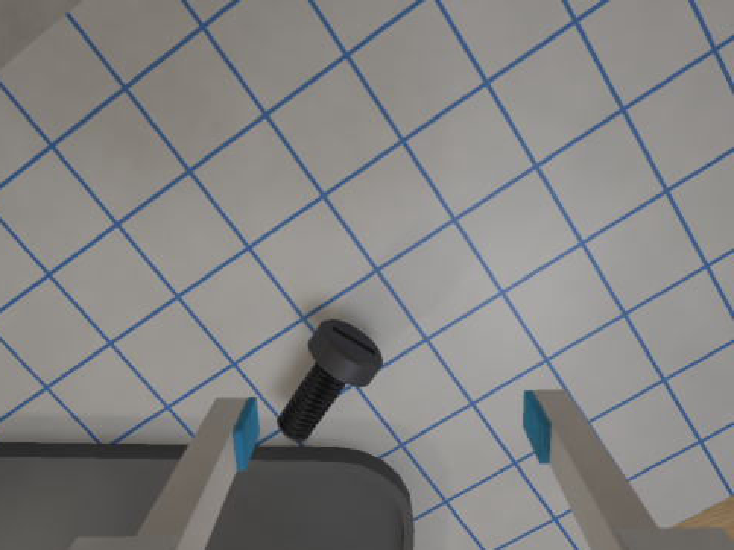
What's the camera depth reading for the bolt at (x=319, y=389)? -> About 26.5 cm
What's the depth of the spot at (x=333, y=268) in this frame? -> About 27.5 cm
How far away does the spot at (x=433, y=155) sit from the point where this was shot? -> About 25.7 cm
How far from the camera would you say the spot at (x=66, y=43) is? -> About 24.2 cm
